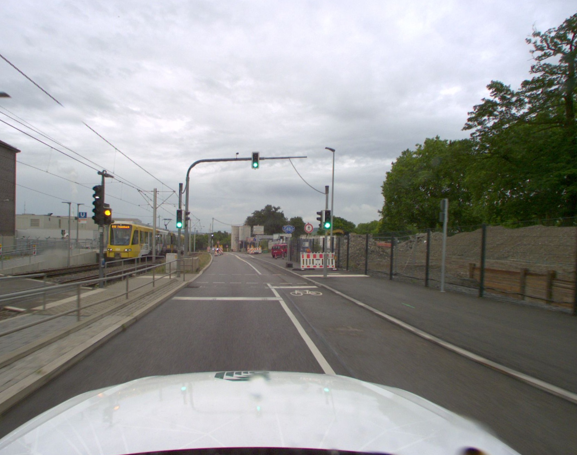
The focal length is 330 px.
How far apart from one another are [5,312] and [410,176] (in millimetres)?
78210

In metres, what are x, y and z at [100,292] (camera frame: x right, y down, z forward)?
(-6.34, 2.14, 10.28)

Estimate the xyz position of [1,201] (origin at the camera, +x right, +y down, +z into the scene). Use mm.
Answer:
(-42673, -3960, 43817)

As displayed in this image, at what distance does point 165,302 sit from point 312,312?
151 inches

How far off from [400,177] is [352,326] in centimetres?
7574

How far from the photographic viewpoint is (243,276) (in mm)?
16421

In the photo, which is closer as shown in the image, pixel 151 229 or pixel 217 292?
pixel 217 292

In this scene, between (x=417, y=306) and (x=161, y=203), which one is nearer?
(x=417, y=306)

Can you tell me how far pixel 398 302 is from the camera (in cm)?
876

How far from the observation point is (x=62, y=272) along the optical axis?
17204 millimetres

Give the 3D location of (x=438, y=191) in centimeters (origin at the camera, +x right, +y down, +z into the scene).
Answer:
(3065, -729, 7655)

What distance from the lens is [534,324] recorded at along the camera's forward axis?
6.71 metres

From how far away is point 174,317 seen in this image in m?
6.72

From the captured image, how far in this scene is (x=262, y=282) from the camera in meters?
14.1

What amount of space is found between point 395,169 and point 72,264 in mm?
69774

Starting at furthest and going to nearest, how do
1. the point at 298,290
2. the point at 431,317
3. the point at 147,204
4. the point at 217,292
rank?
the point at 147,204
the point at 298,290
the point at 217,292
the point at 431,317

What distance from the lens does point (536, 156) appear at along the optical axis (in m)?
40.3

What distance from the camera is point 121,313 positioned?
6321 millimetres

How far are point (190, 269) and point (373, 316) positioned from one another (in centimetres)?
1312

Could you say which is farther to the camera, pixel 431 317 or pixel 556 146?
pixel 556 146

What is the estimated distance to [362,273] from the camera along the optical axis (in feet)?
57.9

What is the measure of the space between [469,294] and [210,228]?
229 ft

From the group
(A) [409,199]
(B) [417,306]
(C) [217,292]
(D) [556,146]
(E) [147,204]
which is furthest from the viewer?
(A) [409,199]
